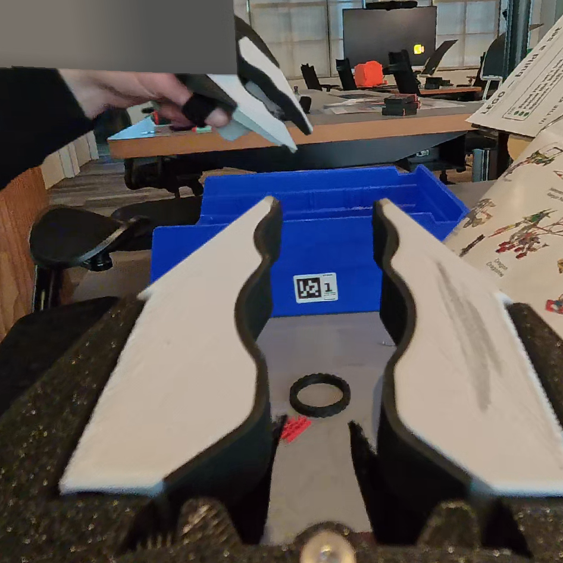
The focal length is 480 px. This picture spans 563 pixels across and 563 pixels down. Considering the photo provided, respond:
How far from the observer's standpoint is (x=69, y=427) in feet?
0.245

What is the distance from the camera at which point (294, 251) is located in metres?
0.437

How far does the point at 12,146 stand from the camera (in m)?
0.449

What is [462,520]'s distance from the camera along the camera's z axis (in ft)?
0.192

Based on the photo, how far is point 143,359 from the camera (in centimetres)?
8.5

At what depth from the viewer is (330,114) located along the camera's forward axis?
3.115 feet

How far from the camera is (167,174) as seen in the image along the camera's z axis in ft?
8.040

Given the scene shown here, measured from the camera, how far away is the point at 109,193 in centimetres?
416.4

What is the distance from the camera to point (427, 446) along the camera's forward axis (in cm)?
6.8
